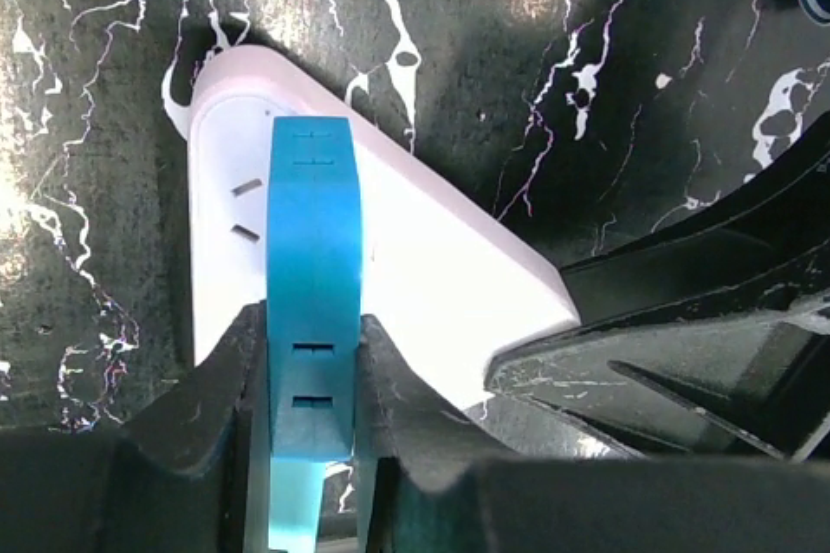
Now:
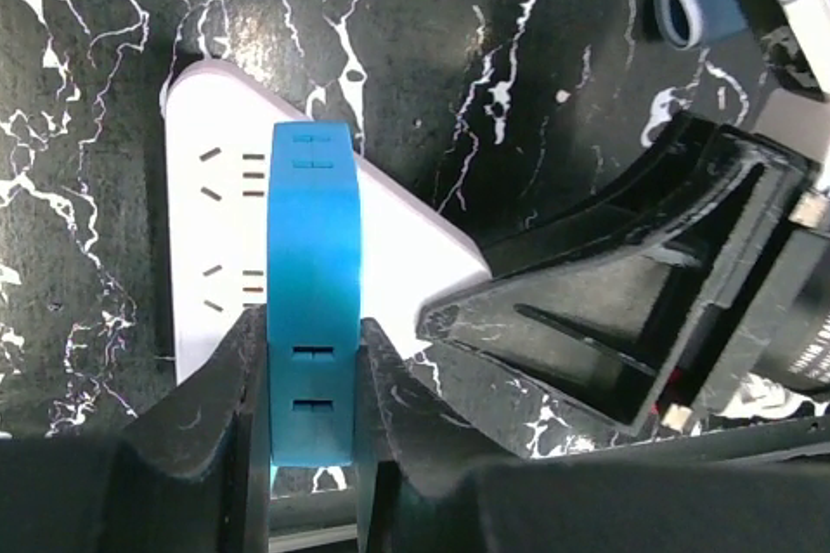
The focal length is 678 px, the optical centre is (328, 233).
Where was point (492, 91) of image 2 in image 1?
[577, 75]
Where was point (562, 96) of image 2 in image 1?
[662, 80]
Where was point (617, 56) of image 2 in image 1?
[738, 30]
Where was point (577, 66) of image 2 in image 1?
[686, 44]
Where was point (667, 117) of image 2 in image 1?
[788, 104]
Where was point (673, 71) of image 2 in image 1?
[804, 49]
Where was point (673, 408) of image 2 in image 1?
hidden
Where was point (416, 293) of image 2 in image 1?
[472, 339]
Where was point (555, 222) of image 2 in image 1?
[647, 249]
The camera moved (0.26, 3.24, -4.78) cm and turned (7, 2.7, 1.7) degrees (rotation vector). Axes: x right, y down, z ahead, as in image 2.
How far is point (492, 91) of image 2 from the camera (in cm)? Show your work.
In image 1: (577, 75)
Lens distortion: small
Corrected for the turn = (577, 75) rotated by (-7, -2.7, -1.7) degrees = (533, 156)
Disparity in y = 156 - 91 = 65 px
Pixels from centre = 156 - 233 = -77 px
Depth = (focal length · move down - pixels from centre · move ahead) / disparity = (678 · 3.24 - (-77) · (-4.78)) / 65 = (2196.72 - 368.06) / 65 = 1828.66 / 65 = 28.1 cm
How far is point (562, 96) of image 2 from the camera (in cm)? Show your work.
In image 1: (662, 80)
Lens distortion: small
Corrected for the turn = (662, 80) rotated by (-7, -2.7, -1.7) degrees = (614, 159)
Disparity in y = 159 - 96 = 63 px
Pixels from centre = 159 - 233 = -74 px
Depth = (focal length · move down - pixels from centre · move ahead) / disparity = (678 · 3.24 - (-74) · (-4.78)) / 63 = (2196.72 - 353.72) / 63 = 1843 / 63 = 29.3 cm
